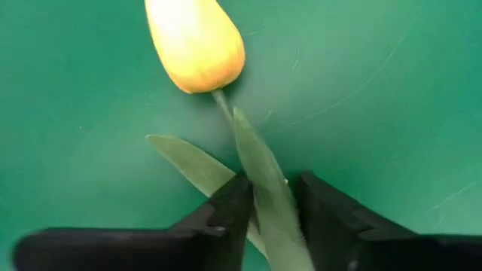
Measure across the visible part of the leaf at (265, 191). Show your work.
Physical size ≈ 1.3 cm
Endpoints: (254, 195), (286, 185)
Size in pixels = √((286 − 254)² + (195 − 185)²) = 34 px
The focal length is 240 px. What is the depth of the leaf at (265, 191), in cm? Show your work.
Distance = focal length × physical size ÷ size in pixels = 240 × 1.3 ÷ 34 = 9.2 cm
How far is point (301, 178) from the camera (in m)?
0.095
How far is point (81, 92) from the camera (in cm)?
10.6
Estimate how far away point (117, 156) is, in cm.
10.6
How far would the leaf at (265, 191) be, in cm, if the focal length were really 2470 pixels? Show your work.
Distance = focal length × physical size ÷ size in pixels = 2470 × 1.3 ÷ 34 = 94.4 cm
